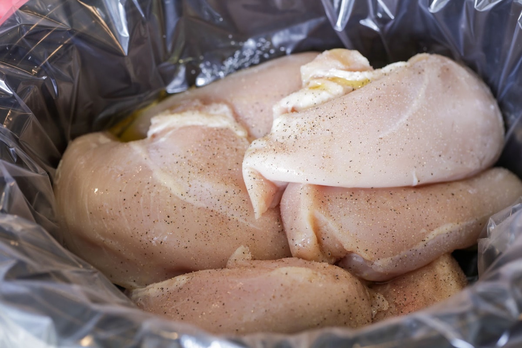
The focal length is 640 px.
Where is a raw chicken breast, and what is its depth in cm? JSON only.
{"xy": [383, 133], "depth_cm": 39.6}
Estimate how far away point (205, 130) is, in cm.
43.0
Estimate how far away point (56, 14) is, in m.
0.417
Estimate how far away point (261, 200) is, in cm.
39.9
